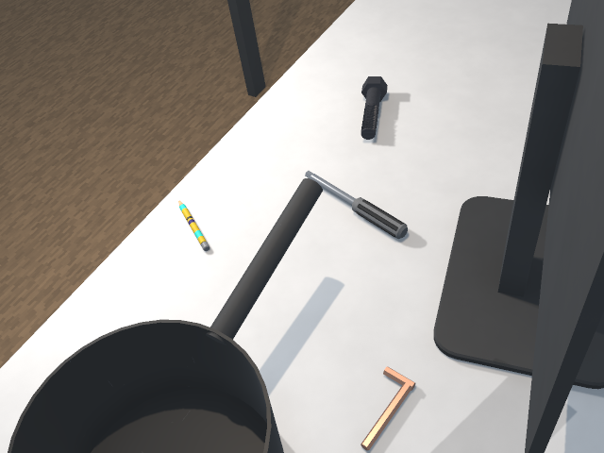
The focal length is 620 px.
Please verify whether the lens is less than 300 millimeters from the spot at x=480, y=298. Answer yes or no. No
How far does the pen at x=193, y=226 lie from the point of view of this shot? 747 millimeters
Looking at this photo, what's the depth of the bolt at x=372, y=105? 841 millimeters
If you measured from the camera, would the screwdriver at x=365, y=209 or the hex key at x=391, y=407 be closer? The hex key
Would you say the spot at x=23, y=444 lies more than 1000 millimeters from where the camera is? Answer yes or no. No
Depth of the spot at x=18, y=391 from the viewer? 630 millimeters
